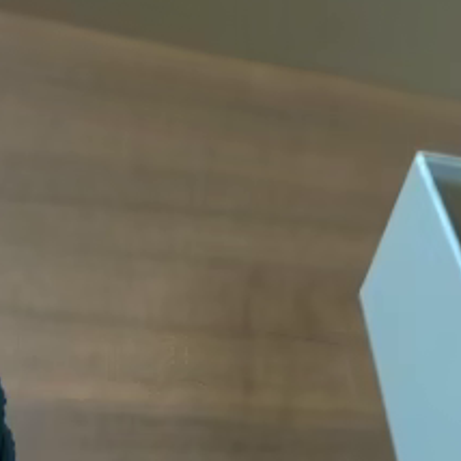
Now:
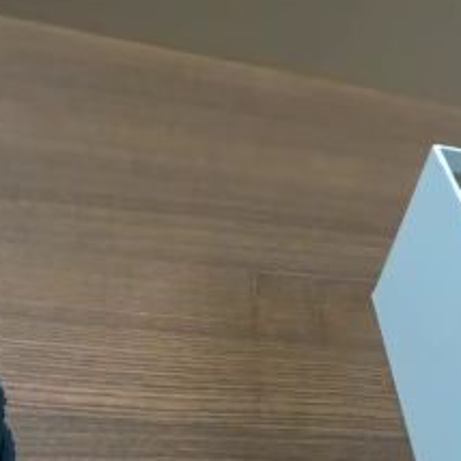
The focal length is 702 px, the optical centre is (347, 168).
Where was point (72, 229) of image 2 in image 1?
[75, 231]
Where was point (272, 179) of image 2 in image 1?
[267, 179]
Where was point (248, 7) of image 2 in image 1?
[245, 7]
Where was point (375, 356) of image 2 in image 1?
[361, 352]
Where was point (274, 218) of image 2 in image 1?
[268, 218]
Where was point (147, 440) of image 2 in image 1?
[146, 433]
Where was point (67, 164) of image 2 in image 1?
[71, 167]
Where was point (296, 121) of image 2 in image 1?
[291, 119]
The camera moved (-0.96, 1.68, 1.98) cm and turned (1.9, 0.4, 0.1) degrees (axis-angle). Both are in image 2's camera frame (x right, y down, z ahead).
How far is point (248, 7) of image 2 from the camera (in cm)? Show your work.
Same point in image 1: (245, 7)
Lens distortion: small
Corrected for the turn = (245, 7) rotated by (-1.9, -0.4, -0.1) degrees = (240, 31)
Parallax in y = 31 - 7 = 24 px
Pixels from centre = 31 - 168 = -137 px
Depth = (focal length * move down - pixels from centre * move ahead) / parallax = (702 * 1.68 - (-137) * 1.98) / 24 = (1179.36 - (-271.26)) / 24 = 1450.62 / 24 = 60.4 cm
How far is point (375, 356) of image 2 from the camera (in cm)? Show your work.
Same point in image 1: (361, 352)
Lens distortion: small
Corrected for the turn = (361, 352) rotated by (-1.9, -0.4, -0.1) degrees = (357, 377)
Parallax in y = 377 - 356 = 21 px
Pixels from centre = 377 - 168 = 209 px
Depth = (focal length * move down - pixels from centre * move ahead) / parallax = (702 * 1.68 - 209 * 1.98) / 21 = (1179.36 - 413.82) / 21 = 765.54 / 21 = 36.5 cm
